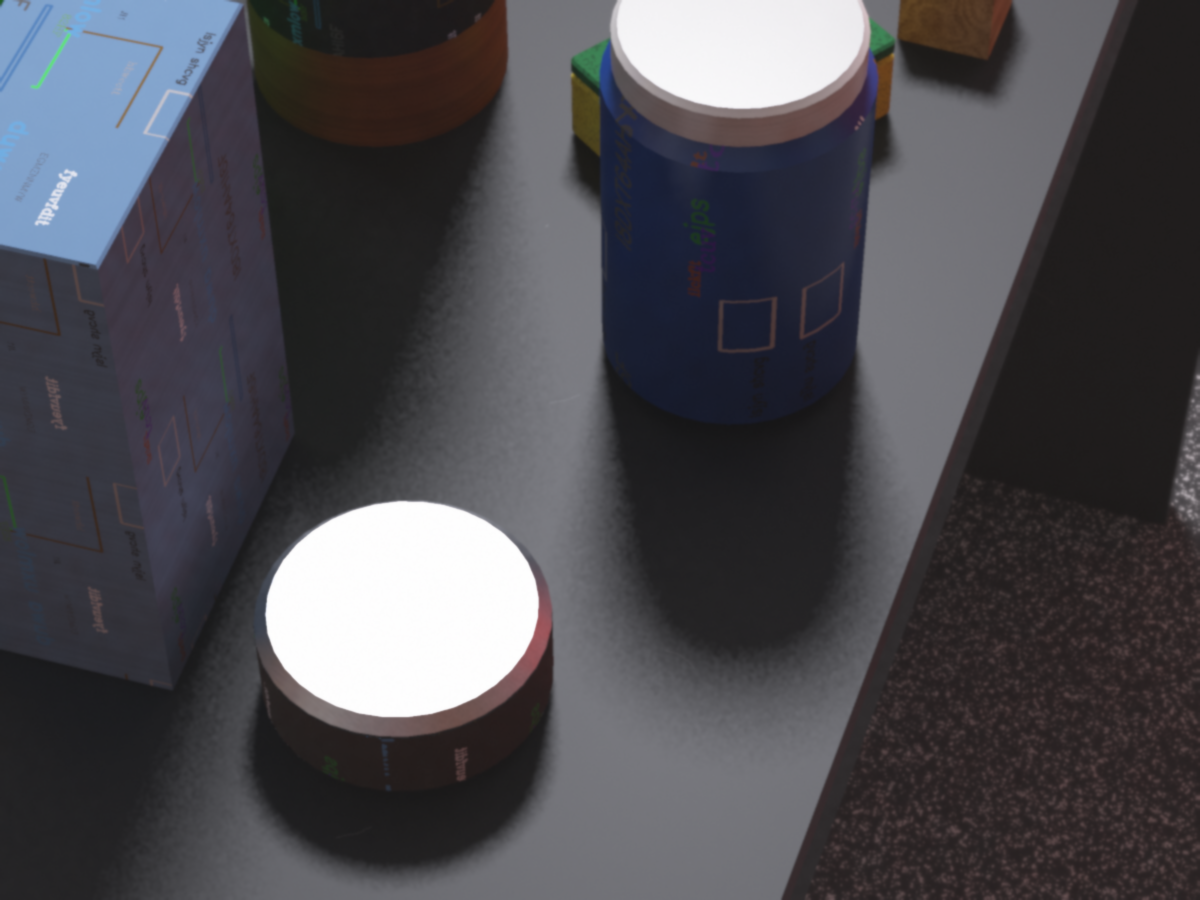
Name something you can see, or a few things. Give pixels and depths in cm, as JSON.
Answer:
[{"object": "can", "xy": [405, 646], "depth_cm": 90.9}]

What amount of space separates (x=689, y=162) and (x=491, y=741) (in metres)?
0.173

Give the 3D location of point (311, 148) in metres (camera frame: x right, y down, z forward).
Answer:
(-0.097, -0.102, 1.091)

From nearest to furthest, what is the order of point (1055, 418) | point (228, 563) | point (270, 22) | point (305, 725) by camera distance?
point (305, 725), point (228, 563), point (270, 22), point (1055, 418)

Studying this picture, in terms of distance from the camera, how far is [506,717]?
90.7 centimetres

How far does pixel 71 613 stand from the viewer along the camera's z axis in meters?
0.927

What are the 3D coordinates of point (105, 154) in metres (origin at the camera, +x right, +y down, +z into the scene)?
(-0.128, -0.076, 0.834)

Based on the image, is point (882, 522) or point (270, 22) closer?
point (882, 522)

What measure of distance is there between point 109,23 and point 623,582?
0.230 m

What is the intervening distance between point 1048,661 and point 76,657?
1.134 m

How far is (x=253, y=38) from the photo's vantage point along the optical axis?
1.093m

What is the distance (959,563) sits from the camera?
204.2cm

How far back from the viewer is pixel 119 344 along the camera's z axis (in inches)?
32.88

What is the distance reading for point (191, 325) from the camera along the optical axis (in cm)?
88.8

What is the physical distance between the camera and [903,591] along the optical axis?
0.967 m

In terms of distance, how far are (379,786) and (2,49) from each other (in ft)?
0.753

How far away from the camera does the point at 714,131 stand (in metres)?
0.912

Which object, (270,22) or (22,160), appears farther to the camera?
(270,22)
